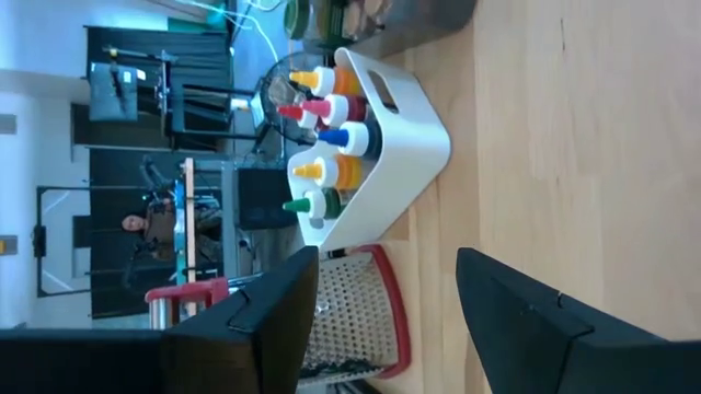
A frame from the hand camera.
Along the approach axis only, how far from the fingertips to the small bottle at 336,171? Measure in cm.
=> 22.3
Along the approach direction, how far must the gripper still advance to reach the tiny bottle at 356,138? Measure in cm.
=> 18.6
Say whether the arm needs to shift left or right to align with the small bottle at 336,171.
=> left
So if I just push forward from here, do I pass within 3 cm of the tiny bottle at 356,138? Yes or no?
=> yes
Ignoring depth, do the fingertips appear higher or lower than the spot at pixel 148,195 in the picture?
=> lower
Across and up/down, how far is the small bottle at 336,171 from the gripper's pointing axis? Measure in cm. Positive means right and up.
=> -2.7, -3.2
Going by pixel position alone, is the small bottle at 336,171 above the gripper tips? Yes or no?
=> yes
